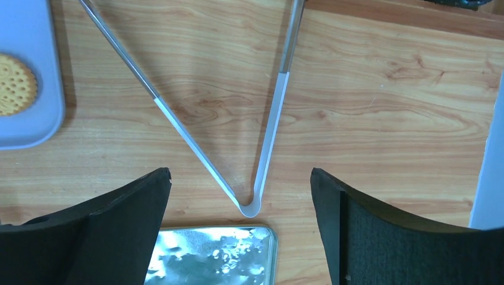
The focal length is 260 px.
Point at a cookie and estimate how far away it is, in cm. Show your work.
Pixel: (18, 81)
Endpoints: (18, 60), (18, 112)
Apparent size = 112 - 60 = 52 px
True size ~ 4.0 cm
Depth = focal length * true size / apparent size = 260 * 4.0 / 52 = 20.0 cm
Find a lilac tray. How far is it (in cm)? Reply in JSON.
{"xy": [28, 127], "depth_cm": 21.1}
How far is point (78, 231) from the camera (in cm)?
7.1
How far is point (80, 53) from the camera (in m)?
0.215
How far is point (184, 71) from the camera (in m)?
0.238
